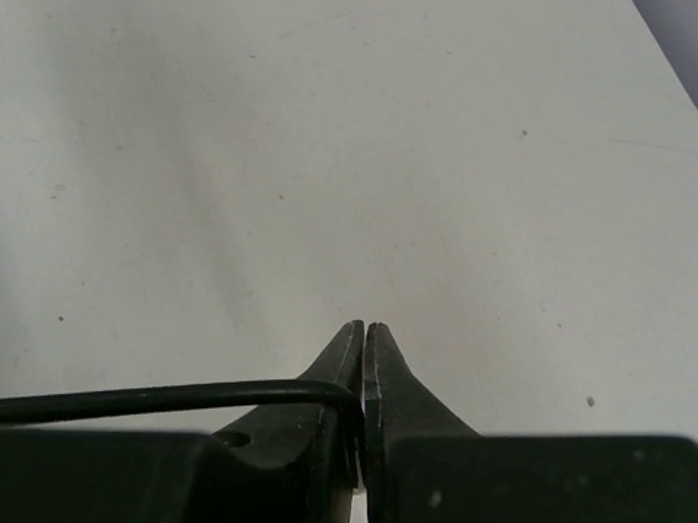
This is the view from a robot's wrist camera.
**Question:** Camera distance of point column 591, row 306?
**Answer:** 39.6 cm

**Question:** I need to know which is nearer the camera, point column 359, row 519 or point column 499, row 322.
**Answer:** point column 359, row 519

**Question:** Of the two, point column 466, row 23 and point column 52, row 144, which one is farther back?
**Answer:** point column 466, row 23

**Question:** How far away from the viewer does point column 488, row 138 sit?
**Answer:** 43.3 cm

